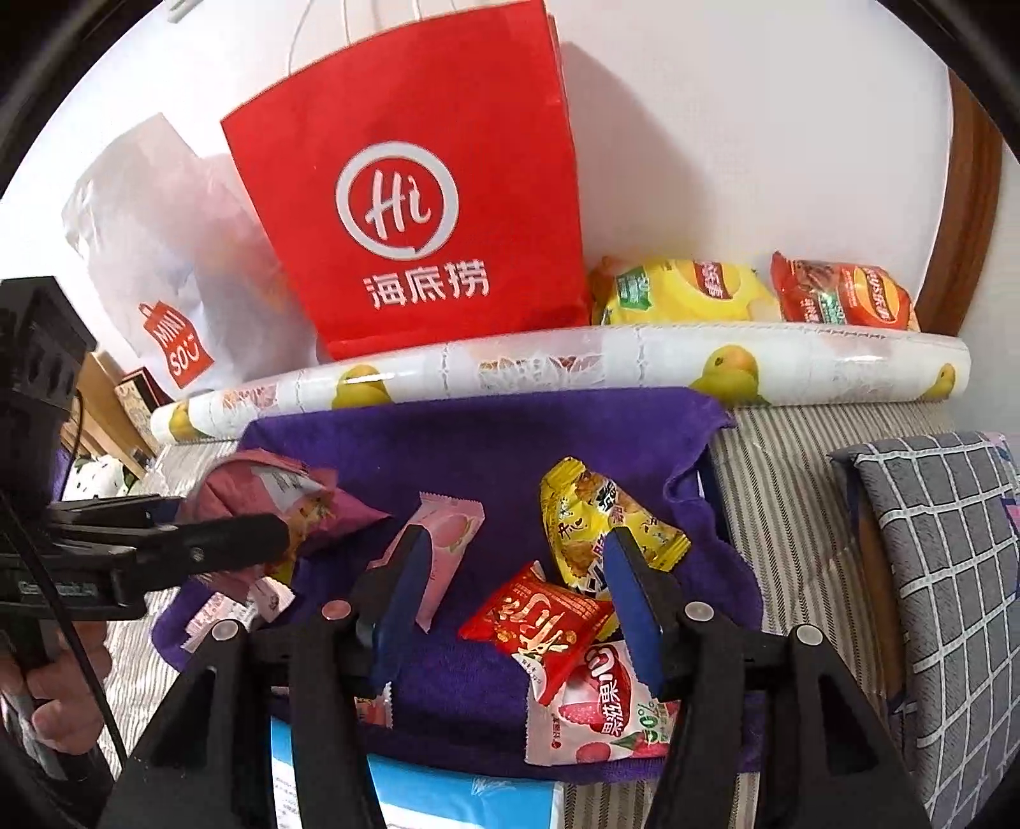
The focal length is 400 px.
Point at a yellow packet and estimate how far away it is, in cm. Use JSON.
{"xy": [593, 530], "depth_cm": 16.9}
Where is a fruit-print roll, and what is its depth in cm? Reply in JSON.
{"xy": [574, 370], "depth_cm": 23.5}
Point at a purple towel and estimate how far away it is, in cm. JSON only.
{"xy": [510, 447], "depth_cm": 24.8}
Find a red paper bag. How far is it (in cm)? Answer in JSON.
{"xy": [415, 224], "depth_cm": 21.9}
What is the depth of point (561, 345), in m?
0.237
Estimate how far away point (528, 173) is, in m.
0.191
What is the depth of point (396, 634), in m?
0.078
